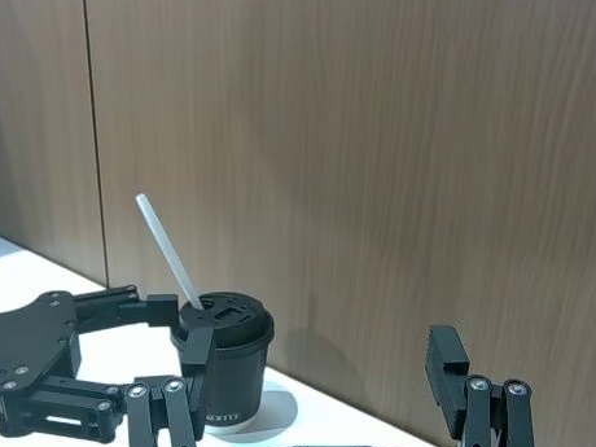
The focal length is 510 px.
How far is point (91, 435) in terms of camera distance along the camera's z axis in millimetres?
217

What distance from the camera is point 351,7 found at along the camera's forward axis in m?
0.391

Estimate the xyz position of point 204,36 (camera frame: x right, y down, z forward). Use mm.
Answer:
(-90, -178, 488)

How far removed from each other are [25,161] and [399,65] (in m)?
0.617

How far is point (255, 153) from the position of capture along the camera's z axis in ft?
1.588

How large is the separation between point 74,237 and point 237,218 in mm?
332

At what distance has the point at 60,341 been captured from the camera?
244 mm

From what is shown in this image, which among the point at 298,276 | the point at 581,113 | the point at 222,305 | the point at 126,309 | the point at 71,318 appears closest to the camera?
the point at 71,318

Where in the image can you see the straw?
[169, 253]

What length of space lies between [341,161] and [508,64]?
0.148m

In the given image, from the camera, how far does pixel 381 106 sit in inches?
15.61

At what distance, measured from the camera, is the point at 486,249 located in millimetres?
372

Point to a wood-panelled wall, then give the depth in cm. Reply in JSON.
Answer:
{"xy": [391, 119], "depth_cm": 39.3}

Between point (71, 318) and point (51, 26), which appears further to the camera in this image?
point (51, 26)

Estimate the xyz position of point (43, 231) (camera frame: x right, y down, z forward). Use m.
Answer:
(-0.394, 0.012, 0.778)

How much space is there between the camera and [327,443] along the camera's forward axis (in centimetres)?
44.7

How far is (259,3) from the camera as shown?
0.441 meters

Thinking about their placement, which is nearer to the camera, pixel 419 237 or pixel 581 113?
pixel 581 113

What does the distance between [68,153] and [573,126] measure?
0.602 metres
